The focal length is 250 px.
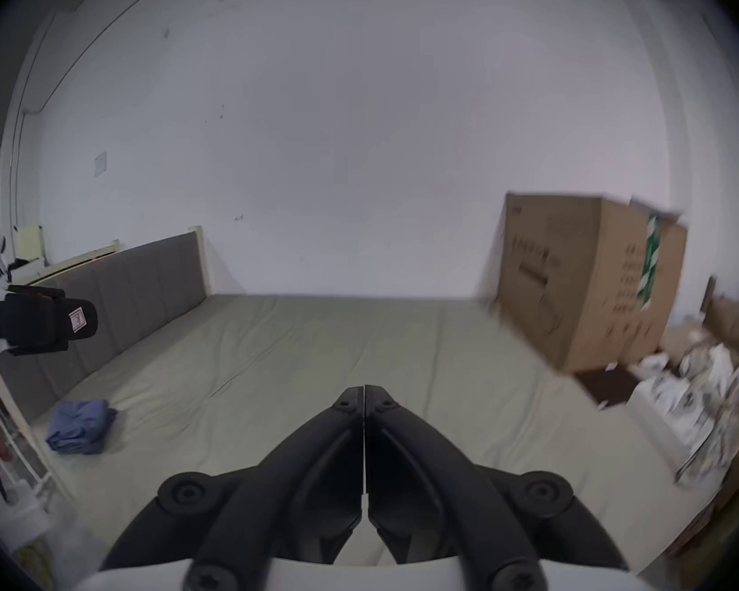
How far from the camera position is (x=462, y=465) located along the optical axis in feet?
0.187

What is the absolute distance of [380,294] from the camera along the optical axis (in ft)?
3.919

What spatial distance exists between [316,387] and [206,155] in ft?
4.073

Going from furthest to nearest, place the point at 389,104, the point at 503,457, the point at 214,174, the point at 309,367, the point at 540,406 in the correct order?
the point at 214,174 → the point at 389,104 → the point at 309,367 → the point at 540,406 → the point at 503,457

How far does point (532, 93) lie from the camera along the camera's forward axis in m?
0.778

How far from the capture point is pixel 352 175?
1.014 metres

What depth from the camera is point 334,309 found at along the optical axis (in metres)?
1.053

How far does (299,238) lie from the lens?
3.701ft

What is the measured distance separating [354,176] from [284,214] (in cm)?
37.0

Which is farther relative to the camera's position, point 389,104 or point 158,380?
point 389,104

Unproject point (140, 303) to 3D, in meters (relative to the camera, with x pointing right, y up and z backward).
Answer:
(-0.924, -0.045, -0.753)

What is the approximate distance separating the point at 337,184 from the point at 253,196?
1.364 ft

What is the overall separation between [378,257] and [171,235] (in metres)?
1.211

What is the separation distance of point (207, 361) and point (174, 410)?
0.223 meters

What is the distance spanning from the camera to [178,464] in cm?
33.1

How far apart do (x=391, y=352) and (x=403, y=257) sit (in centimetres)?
51.5

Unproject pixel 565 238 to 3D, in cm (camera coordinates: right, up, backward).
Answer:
(57.9, 16.0, -59.5)

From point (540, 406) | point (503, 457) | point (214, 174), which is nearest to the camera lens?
point (503, 457)

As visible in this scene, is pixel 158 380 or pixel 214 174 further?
pixel 214 174

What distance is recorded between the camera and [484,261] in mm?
1106

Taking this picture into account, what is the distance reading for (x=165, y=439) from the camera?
14.79 inches

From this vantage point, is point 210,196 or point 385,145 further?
point 210,196

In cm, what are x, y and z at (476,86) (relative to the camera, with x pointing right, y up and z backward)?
(48.7, 92.4, -81.1)
